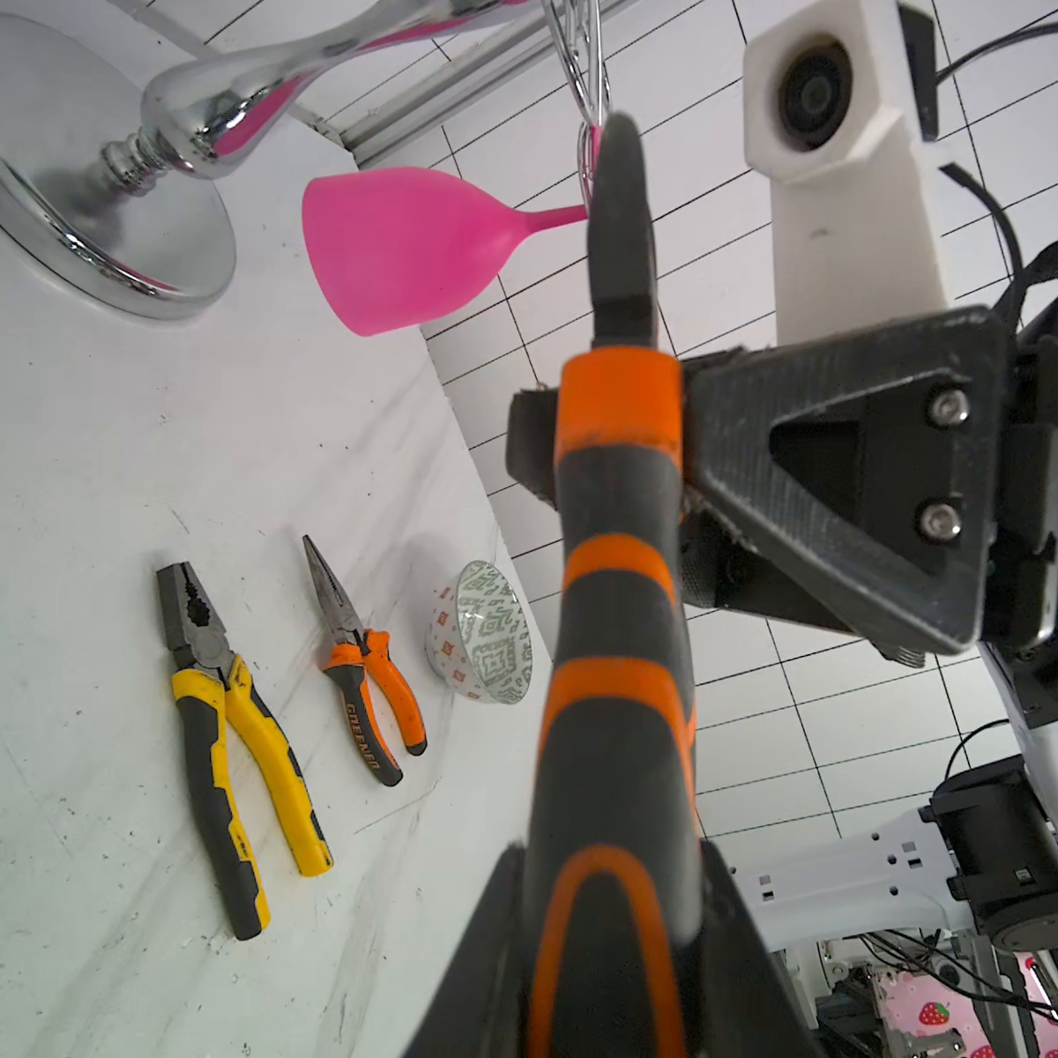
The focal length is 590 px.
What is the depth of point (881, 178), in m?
0.125
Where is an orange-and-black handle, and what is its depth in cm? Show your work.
Position in the image: (345, 670)
Endpoints: (336, 645), (395, 784)
Apparent span = sqrt((395 - 336)^2 + (784 - 645)^2) = 151 px
Physical span: about 9.9 cm
Depth = focal length * physical span / apparent span = 590 * 9.9 / 151 = 38.7 cm
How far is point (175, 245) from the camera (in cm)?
36.1
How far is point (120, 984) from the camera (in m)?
0.242
